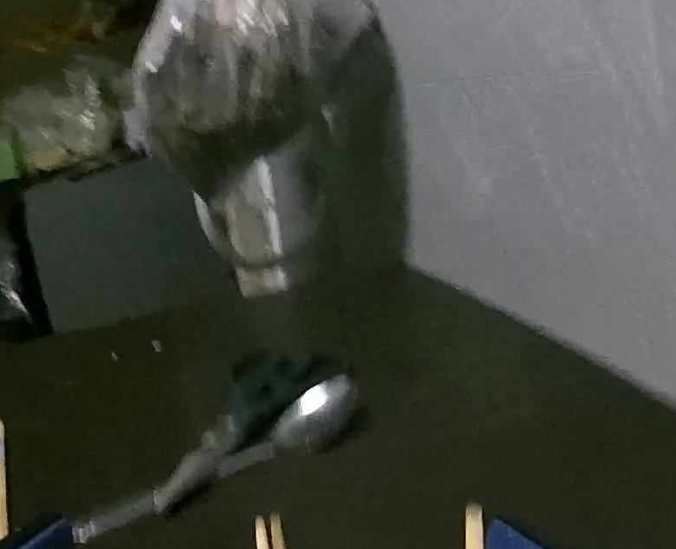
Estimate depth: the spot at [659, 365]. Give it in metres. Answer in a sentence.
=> In camera coordinates, the spot at [659, 365] has a depth of 0.355 m.
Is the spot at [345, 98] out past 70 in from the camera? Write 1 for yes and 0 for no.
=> 0
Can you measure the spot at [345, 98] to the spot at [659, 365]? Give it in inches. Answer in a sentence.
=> In the real scene, the spot at [345, 98] and the spot at [659, 365] are separated by 21.7 in, point to point.
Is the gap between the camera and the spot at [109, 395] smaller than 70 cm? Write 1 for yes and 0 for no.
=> 1
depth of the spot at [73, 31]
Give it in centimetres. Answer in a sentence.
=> The spot at [73, 31] sits 191.0 cm from the camera.
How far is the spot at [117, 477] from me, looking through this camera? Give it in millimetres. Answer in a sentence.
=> The spot at [117, 477] lies at roughly 335 mm from the camera.
